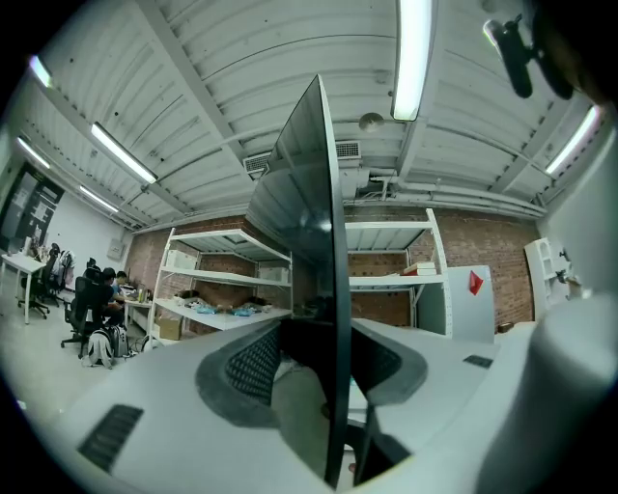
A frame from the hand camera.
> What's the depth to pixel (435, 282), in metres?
0.780m
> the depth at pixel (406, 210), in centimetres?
167.1cm
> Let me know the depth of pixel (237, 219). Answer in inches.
86.6in
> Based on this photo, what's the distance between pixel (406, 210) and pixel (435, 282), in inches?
47.8in
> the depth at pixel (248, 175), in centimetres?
160.4cm
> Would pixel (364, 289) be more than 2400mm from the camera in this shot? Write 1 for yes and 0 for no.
0
